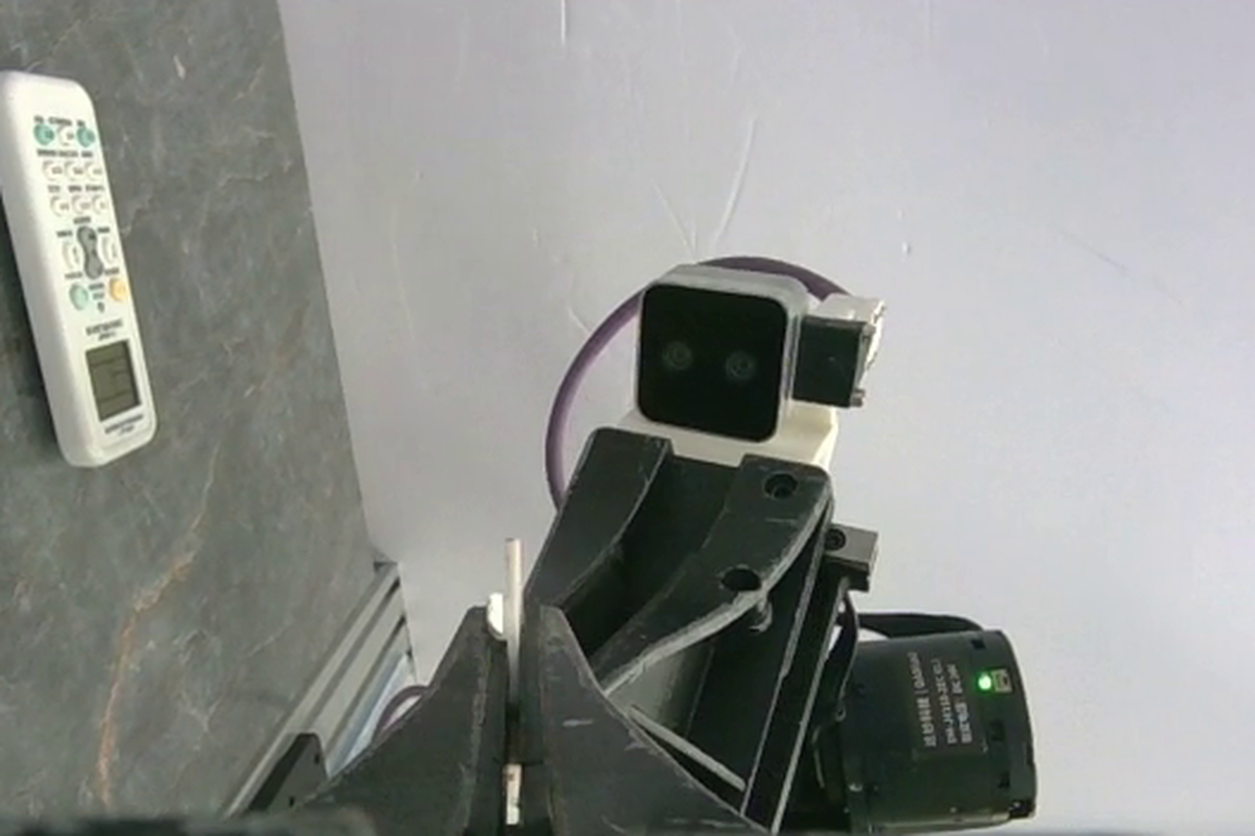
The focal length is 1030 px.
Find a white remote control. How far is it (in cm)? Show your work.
Location: (46, 153)
Endpoints: (29, 74), (116, 455)
Apparent span = sqrt((116 - 29)^2 + (455 - 74)^2) = 391 px
Physical span: about 12.9 cm
Distance from the camera = focal length * physical span / apparent span = 1030 * 12.9 / 391 = 34.0 cm
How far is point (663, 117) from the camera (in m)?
0.632
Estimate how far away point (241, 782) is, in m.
0.504
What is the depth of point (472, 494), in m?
0.731
